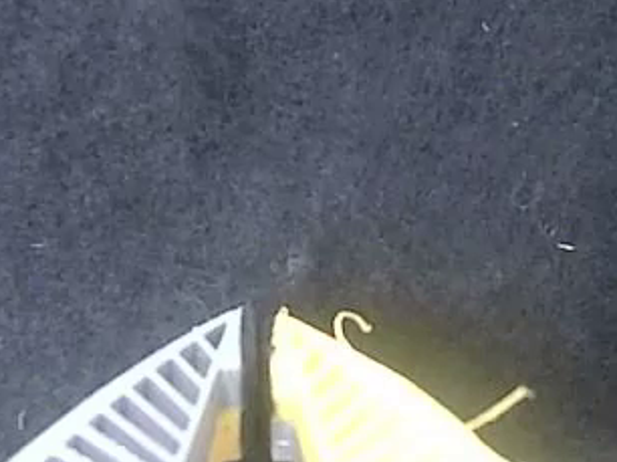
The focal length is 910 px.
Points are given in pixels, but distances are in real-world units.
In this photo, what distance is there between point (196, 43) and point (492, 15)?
0.04 meters

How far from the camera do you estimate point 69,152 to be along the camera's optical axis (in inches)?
5.21

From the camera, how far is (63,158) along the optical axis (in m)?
0.13

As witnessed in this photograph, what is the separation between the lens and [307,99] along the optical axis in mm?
133

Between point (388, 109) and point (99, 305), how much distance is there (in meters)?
0.05

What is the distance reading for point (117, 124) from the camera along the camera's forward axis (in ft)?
0.43

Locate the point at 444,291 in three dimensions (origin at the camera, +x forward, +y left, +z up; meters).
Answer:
(0.133, -0.020, -0.009)

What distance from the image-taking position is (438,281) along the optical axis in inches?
5.25

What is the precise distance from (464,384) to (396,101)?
42 millimetres

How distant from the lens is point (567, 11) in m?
0.13

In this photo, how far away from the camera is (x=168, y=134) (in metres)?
0.13

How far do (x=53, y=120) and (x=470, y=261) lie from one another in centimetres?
6.4

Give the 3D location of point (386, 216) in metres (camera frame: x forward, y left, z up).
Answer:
(0.133, -0.011, 0.002)

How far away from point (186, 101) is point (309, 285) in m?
0.03

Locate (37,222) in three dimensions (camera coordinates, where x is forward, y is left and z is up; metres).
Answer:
(0.132, 0.039, 0.001)

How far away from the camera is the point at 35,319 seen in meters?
0.13

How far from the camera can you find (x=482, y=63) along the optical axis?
0.439ft

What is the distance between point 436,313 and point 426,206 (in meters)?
0.02
